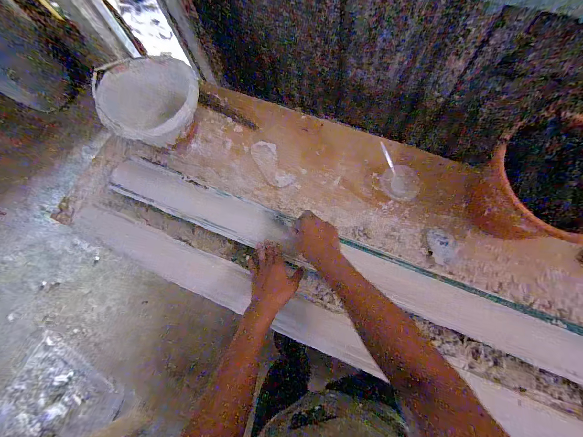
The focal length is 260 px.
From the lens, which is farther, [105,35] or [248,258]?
[105,35]

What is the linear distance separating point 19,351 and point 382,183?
7.300ft

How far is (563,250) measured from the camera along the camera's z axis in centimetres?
66.7

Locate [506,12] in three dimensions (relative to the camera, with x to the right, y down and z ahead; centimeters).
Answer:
(51.1, -49.1, 61.5)

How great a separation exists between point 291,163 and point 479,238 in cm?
55.6

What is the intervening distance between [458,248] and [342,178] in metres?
0.36

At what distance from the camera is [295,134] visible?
81.2cm

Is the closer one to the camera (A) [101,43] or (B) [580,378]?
(B) [580,378]

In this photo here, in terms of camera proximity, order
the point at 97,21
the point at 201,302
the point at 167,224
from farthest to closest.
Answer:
1. the point at 97,21
2. the point at 167,224
3. the point at 201,302

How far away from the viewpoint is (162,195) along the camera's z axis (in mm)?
735

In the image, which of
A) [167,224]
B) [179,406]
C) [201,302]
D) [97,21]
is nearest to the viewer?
[179,406]

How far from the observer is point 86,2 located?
147.2 cm

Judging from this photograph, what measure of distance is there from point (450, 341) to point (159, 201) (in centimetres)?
83.6

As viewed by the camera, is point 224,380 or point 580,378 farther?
point 580,378

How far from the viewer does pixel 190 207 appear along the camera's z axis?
0.72 meters

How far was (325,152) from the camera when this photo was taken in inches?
31.37

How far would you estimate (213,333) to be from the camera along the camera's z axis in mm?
533

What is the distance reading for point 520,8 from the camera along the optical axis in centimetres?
60.6

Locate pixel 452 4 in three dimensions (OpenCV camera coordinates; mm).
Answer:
(405, -538, 649)

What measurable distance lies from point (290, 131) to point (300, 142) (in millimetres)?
50

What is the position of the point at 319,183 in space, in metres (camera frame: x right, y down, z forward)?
(0.084, -0.106, 0.765)

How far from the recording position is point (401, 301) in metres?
0.74

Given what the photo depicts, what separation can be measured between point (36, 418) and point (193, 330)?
6.038ft
